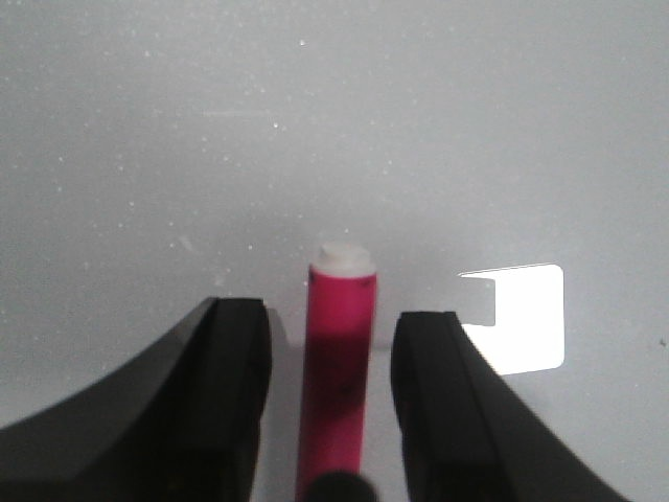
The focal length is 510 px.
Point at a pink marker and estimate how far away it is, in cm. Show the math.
Location: (342, 274)
Edge pixels: (304, 371), (366, 374)
Size in the image = √((366 − 304)² + (374 − 371)²) = 62 px
Real size ≈ 1.4 cm
Distance from the camera = focal length × real size / size in the image = 510 × 1.4 / 62 = 11.5 cm
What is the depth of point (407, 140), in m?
0.121
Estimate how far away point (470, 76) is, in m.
0.119
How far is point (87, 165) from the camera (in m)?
0.116
